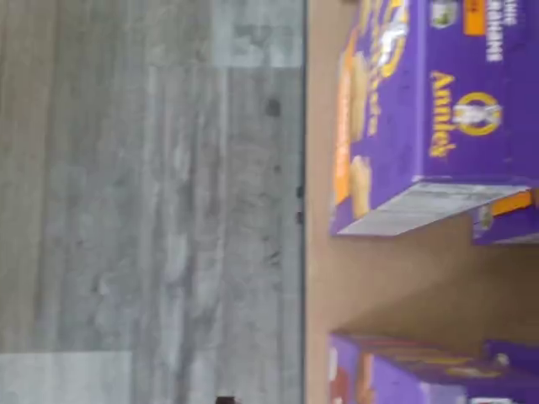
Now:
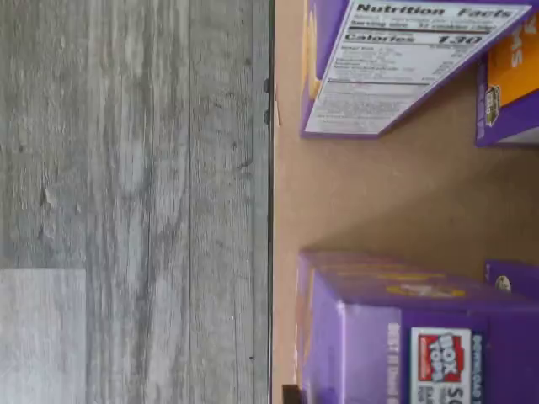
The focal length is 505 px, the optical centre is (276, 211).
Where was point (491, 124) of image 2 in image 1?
[487, 228]
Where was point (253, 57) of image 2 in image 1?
[282, 165]
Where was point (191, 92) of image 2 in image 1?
[228, 194]
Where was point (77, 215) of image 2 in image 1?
[126, 302]
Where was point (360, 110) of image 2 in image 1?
[390, 224]
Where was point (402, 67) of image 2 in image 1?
[435, 206]
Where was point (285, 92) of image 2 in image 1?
[317, 200]
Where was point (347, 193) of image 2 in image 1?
[369, 283]
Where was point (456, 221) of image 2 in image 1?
[460, 308]
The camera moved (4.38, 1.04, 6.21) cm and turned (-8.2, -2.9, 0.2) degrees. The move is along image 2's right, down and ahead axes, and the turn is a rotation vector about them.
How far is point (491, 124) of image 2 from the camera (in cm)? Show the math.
Same point in image 1: (487, 228)
Lens distortion: small
Without the rotation = (487, 228) rotated by (8.2, 2.9, -0.2) degrees = (519, 154)
Shift in y = 154 − 124 = 30 px
Pixels from centre = 154 − 211 = -57 px
Depth = (focal length × move down − pixels from centre × move ahead) / shift = (505 × 1.04 − (-57) × 6.21) / 30 = (525.2 − (-353.97)) / 30 = 879.17 / 30 = 29.3 cm
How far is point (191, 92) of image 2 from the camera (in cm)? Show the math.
Same point in image 1: (228, 194)
Lens distortion: small
Without the rotation = (228, 194) rotated by (8.2, 2.9, -0.2) degrees = (253, 121)
Shift in x = 253 − 191 = 62 px
Pixels from centre = 253 − 276 = -23 px
Depth = (focal length × move right − pixels from centre × move ahead) / shift = (505 × 4.38 − (-23) × 6.21) / 62 = (2211.9 − (-142.83)) / 62 = 2354.73 / 62 = 38.0 cm
